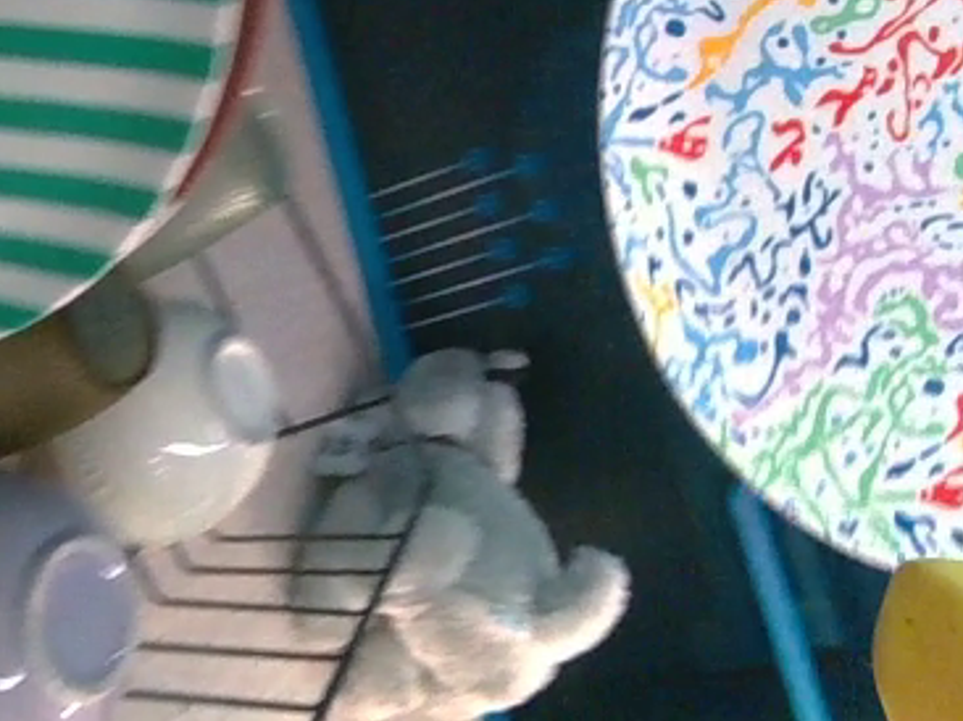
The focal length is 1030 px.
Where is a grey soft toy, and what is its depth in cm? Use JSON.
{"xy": [480, 619], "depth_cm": 52.9}
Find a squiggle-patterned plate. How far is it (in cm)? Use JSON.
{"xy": [893, 93], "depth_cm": 26.5}
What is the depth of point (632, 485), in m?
0.733
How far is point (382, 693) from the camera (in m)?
0.586
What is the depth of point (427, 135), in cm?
81.6
